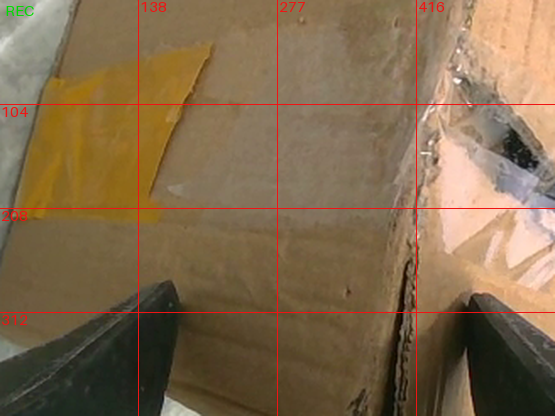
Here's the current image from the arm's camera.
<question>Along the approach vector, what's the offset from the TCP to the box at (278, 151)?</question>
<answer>To be level with the box at (278, 151), the gripper must still advance 2.4 centimetres.</answer>
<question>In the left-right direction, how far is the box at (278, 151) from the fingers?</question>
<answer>The sideways correction needed to align the end effector with the box at (278, 151) is 0.9 centimetres left.</answer>
